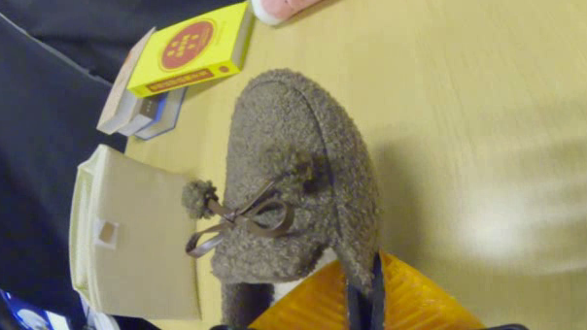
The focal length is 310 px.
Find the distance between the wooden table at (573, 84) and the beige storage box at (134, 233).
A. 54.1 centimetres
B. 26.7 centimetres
A
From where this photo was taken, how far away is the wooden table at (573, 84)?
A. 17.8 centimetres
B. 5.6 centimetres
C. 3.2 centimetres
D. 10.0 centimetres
A
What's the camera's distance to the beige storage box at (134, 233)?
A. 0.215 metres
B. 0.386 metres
B
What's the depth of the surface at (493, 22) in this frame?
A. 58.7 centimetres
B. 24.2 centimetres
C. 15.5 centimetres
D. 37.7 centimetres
B
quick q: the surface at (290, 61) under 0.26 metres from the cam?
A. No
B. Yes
A
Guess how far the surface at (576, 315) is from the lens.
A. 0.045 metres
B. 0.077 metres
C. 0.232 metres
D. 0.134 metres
D
